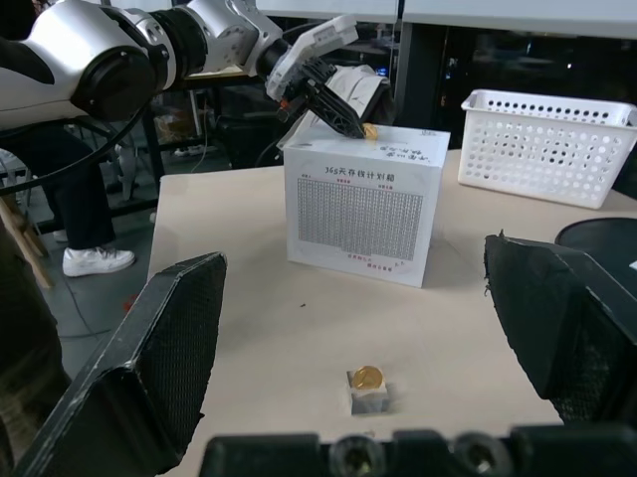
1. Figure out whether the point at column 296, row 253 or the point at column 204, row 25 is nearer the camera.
point at column 204, row 25
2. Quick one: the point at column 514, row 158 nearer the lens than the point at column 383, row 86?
Yes.
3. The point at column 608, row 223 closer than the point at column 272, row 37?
No.
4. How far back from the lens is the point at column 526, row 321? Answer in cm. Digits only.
7.9
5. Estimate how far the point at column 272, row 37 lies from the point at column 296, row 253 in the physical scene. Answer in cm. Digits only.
24.5
